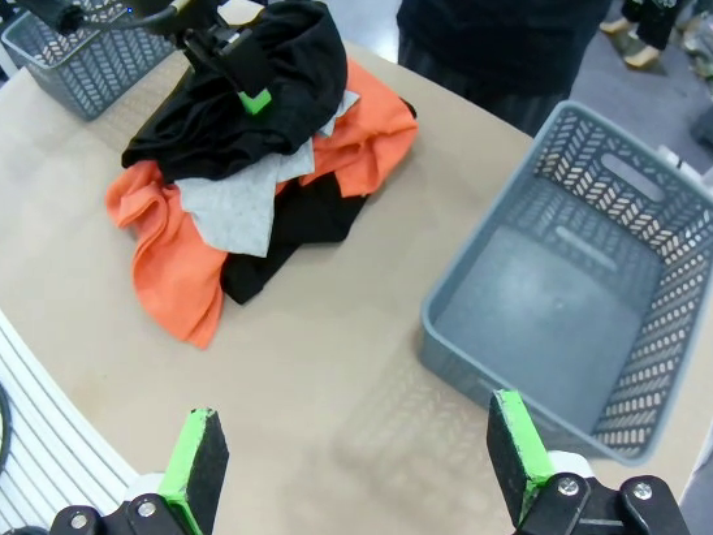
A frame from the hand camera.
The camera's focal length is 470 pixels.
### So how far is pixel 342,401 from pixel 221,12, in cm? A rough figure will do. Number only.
64

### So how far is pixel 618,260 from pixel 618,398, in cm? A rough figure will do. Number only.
17

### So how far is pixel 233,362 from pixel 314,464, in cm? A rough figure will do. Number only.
13

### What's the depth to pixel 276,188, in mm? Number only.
480

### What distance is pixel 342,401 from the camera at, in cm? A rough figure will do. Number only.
44

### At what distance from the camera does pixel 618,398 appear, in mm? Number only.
414

